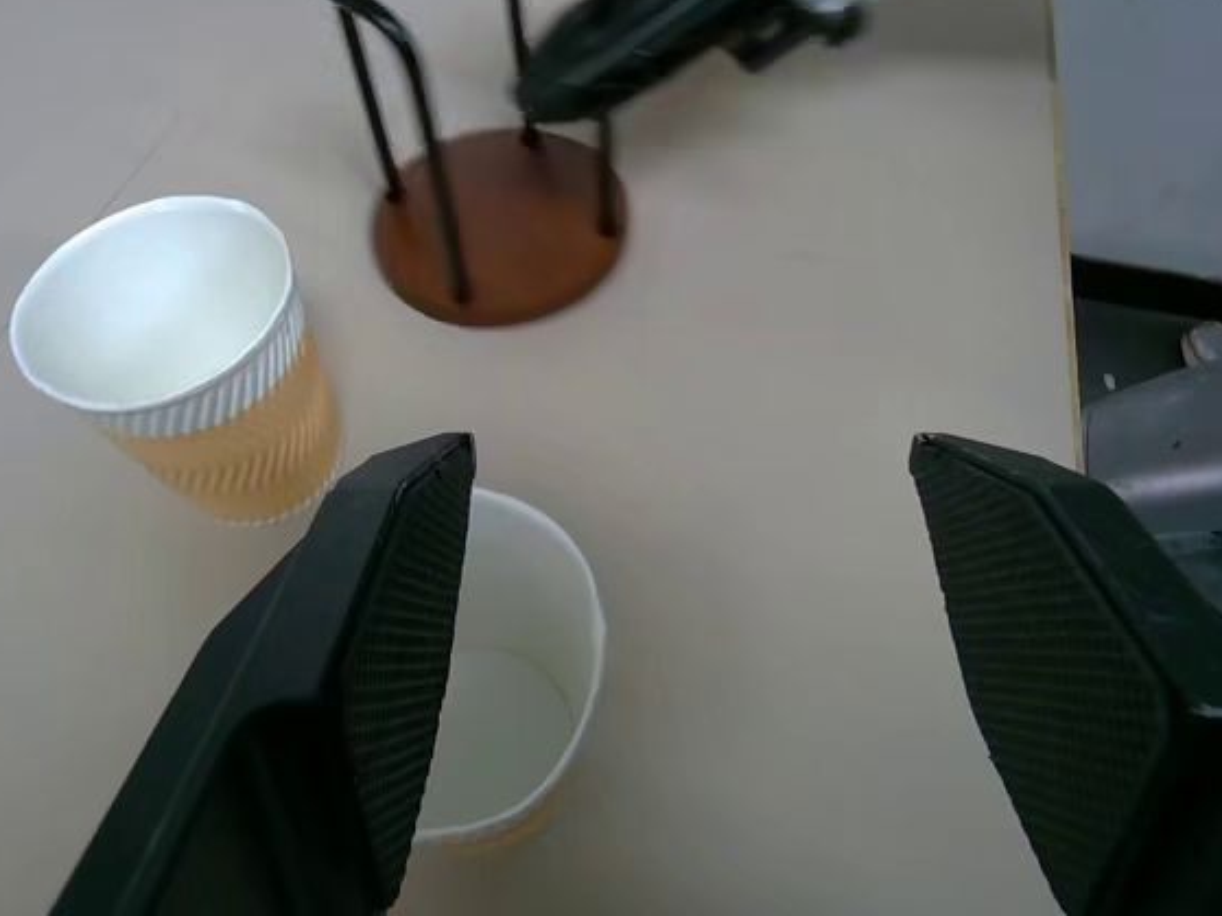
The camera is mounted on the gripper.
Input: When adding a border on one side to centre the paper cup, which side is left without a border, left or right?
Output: Right.
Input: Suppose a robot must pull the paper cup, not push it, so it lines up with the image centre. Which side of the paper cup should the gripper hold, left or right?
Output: Right.
